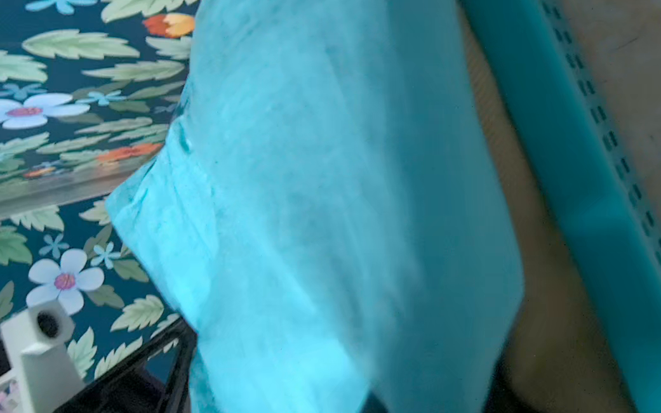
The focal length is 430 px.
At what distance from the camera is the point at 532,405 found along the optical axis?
0.085m

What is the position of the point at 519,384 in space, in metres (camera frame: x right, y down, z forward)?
(0.039, 0.033, 0.086)

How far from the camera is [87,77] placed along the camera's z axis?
375 millimetres

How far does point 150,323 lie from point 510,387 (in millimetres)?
792

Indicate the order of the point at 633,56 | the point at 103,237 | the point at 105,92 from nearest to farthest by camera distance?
1. the point at 633,56
2. the point at 105,92
3. the point at 103,237

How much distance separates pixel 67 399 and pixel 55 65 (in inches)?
8.34

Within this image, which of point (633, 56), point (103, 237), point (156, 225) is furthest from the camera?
point (103, 237)

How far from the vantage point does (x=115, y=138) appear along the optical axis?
1.887 feet

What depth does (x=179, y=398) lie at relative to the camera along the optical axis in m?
0.325

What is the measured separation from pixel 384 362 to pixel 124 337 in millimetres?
793

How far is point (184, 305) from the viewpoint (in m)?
0.312

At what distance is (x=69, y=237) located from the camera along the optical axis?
756mm

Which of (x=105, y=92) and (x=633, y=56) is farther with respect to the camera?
(x=105, y=92)

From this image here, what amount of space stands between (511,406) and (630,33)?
0.154 metres

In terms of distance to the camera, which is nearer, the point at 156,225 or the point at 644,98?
the point at 644,98

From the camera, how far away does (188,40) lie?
1.138ft

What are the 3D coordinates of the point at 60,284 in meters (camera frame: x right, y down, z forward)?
(-0.392, 0.100, 0.749)

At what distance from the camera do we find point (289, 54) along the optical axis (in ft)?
0.263

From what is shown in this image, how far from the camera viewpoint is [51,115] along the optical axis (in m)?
0.438

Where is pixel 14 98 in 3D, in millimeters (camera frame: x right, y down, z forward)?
(-242, -83, 380)

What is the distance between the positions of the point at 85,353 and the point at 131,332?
6.1cm

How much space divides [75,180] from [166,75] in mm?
390
